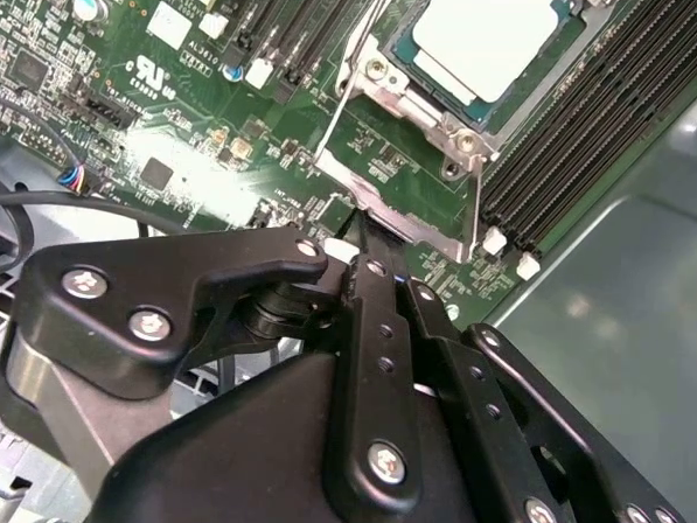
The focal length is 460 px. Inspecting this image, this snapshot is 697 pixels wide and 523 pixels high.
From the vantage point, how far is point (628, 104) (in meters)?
0.19

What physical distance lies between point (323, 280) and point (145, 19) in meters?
0.13

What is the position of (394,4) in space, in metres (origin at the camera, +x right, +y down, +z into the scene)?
(0.017, -0.096, 0.171)

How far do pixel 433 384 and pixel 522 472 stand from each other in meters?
0.03

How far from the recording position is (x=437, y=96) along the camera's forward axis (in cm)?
18.3

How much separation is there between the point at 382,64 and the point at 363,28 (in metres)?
0.01

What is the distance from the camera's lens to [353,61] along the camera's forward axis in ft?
0.58

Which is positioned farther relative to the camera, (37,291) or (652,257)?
(652,257)

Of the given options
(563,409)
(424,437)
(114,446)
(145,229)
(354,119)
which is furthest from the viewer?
(145,229)

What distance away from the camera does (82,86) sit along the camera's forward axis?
17.8 cm

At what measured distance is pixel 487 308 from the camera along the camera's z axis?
228 mm

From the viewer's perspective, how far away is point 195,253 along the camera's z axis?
0.304ft

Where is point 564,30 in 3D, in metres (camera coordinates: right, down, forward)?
(0.083, -0.089, 0.178)

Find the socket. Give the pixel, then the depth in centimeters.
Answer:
[434, 137], 18.9 centimeters

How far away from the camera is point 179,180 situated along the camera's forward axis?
0.19 metres

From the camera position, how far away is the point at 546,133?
0.635 feet

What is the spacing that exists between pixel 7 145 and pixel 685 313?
27.0 centimetres

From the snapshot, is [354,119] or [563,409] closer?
[563,409]
